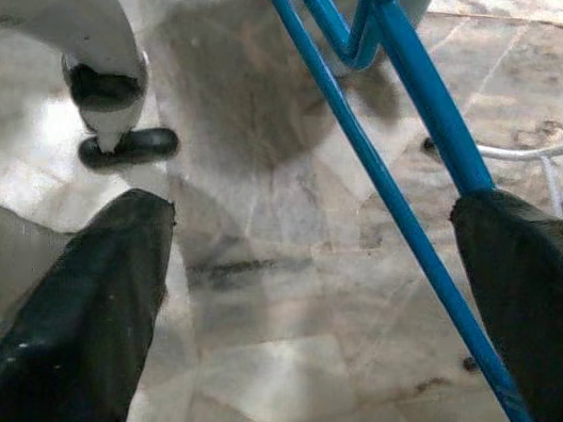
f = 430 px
The scene depth at the surface at (346, 353) is 0.845 meters.
The surface at (551, 22) sits 1.104 meters from the camera.
Of the surface at (473, 29) and the surface at (117, 201), the one with the larger depth is the surface at (473, 29).
The 3D distance between the surface at (1, 148) and the surface at (473, 29) comes to 1.078 meters.
The distance from the camera to the surface at (83, 88) is 0.459 meters.
Along the camera's viewing axis, the surface at (1, 148) is 0.799 meters out.
